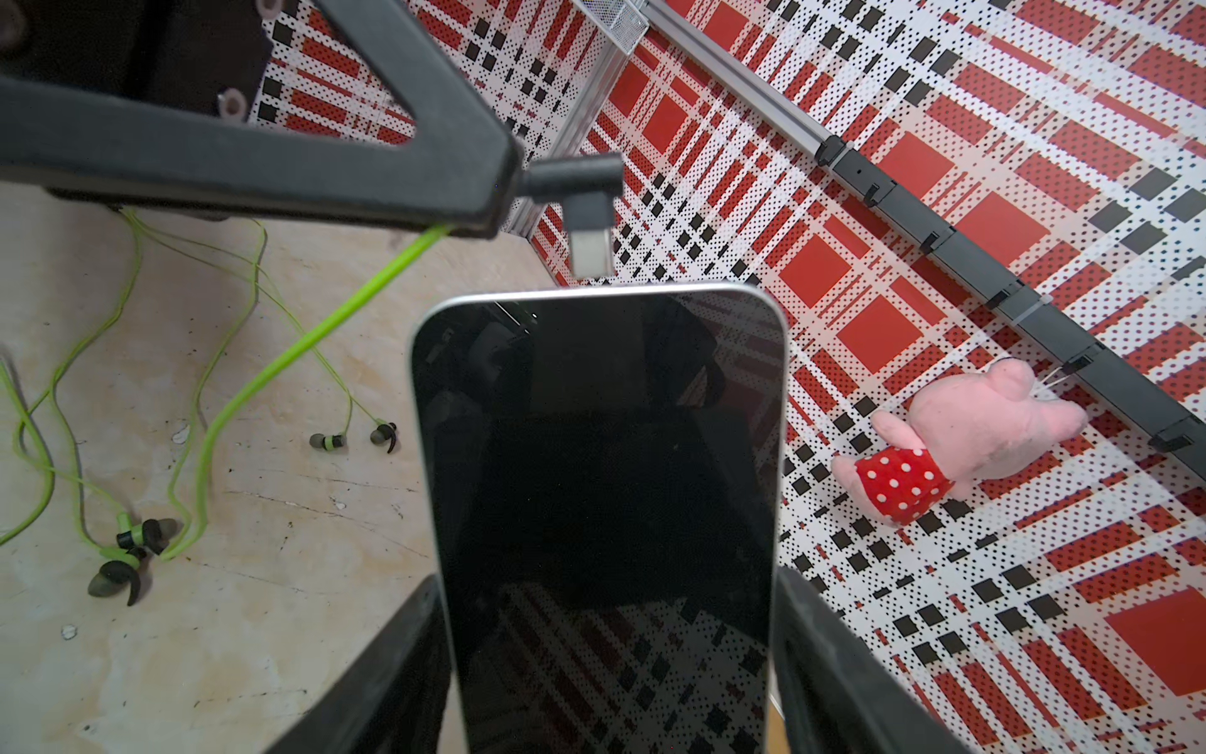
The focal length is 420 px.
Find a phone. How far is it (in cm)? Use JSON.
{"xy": [600, 401], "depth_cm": 8.0}
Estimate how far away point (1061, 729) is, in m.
0.430
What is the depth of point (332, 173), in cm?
6.7
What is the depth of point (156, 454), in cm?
29.9
